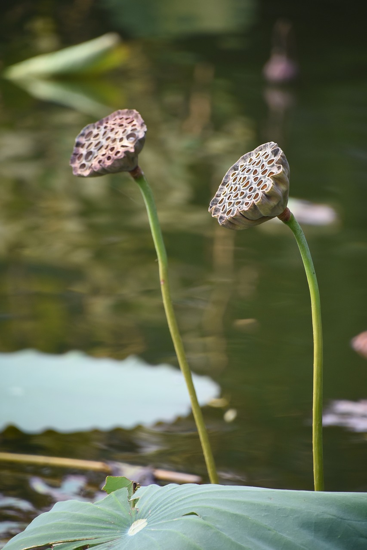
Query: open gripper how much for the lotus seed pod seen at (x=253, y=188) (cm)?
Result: 8.5
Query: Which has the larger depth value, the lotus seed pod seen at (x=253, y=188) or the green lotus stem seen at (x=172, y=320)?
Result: green lotus stem
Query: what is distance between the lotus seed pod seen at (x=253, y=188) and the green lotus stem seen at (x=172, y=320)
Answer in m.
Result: 0.198
